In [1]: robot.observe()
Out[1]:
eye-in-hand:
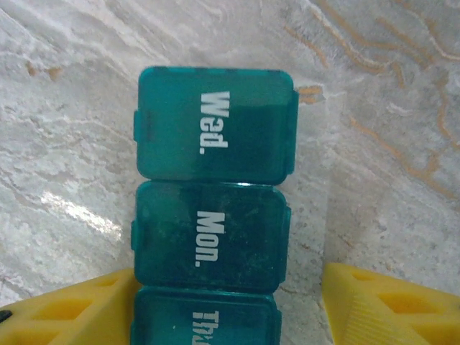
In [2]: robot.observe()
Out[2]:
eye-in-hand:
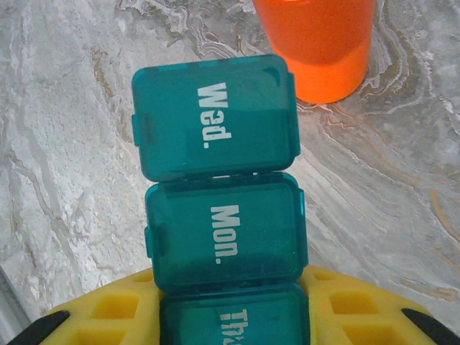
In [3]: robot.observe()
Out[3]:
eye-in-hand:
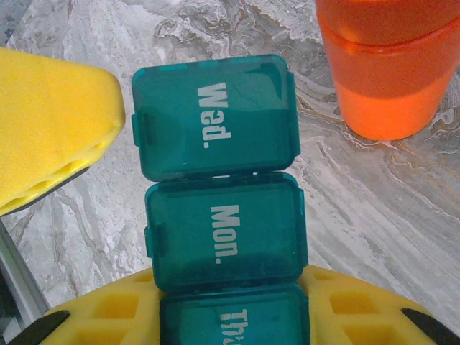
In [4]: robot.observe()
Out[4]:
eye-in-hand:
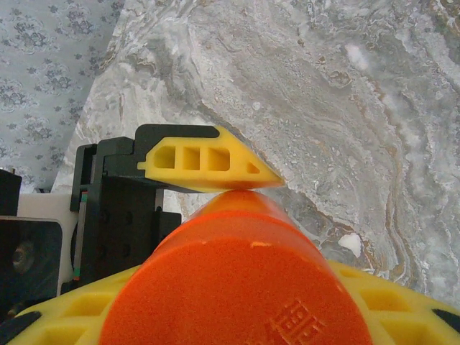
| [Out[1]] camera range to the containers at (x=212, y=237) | 0.070 m |
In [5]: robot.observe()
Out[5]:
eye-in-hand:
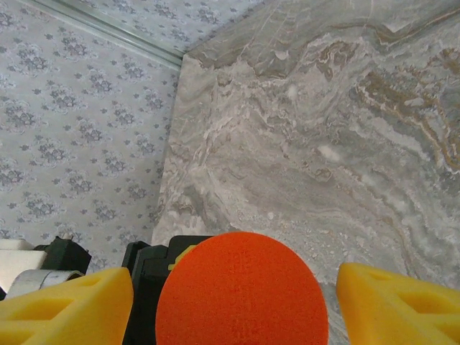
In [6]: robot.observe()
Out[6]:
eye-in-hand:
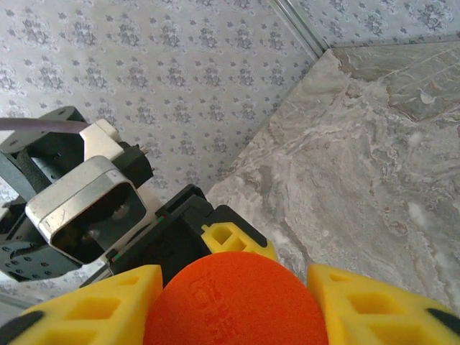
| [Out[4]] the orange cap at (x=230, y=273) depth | 0.051 m |
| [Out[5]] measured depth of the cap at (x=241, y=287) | 0.084 m |
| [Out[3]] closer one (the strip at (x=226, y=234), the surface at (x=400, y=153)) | The strip at (x=226, y=234) |
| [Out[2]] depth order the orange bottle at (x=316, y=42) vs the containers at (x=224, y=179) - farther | The orange bottle |
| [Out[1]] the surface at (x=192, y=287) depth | 0.072 m |
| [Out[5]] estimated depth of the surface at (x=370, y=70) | 0.303 m |
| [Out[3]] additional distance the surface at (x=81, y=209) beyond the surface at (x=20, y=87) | 0.197 m |
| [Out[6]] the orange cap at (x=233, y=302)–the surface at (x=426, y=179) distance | 0.337 m |
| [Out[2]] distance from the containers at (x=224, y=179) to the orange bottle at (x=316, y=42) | 0.089 m |
